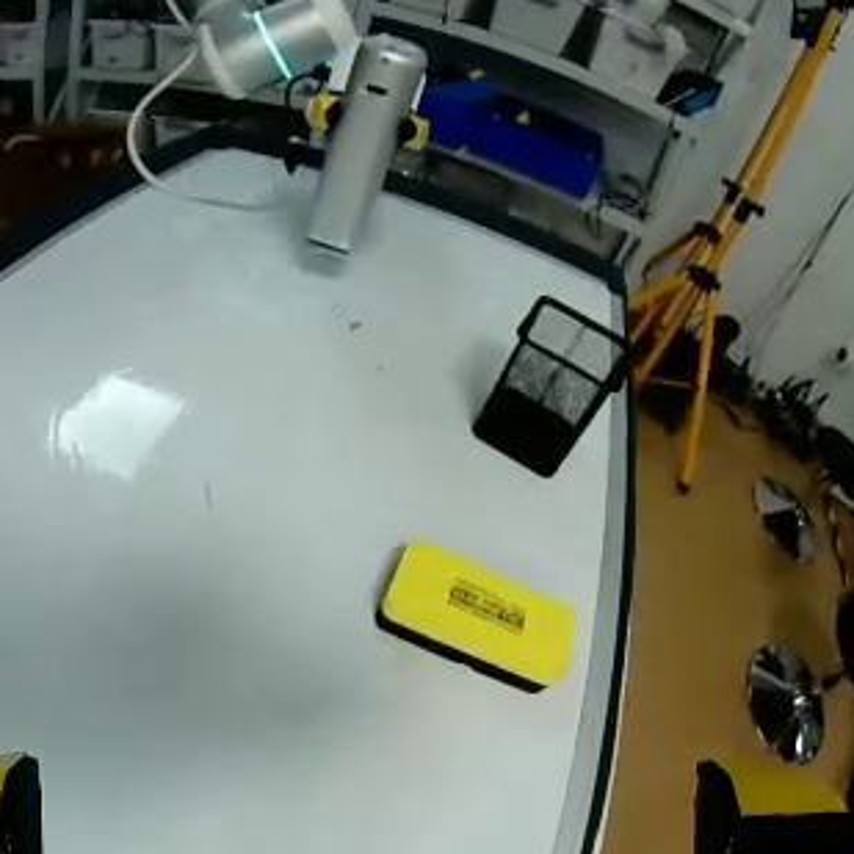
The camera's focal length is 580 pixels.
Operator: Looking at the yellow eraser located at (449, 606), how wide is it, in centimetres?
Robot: 5.2 centimetres
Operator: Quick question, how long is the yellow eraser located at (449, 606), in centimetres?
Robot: 10.9 centimetres
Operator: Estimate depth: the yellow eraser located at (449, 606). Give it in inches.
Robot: 12.4 inches
